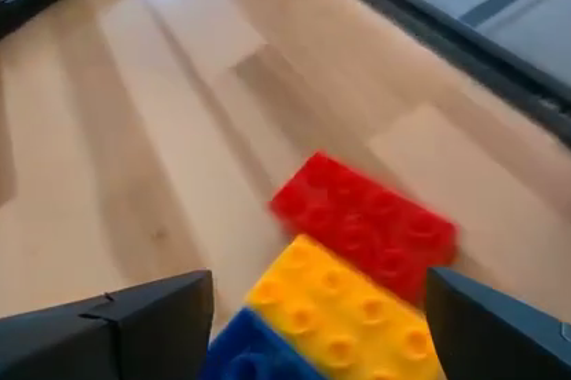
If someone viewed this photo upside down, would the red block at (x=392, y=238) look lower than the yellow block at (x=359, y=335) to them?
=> yes
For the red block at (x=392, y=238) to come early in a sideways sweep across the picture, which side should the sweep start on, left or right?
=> right
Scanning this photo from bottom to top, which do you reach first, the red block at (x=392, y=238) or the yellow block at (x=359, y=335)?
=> the yellow block
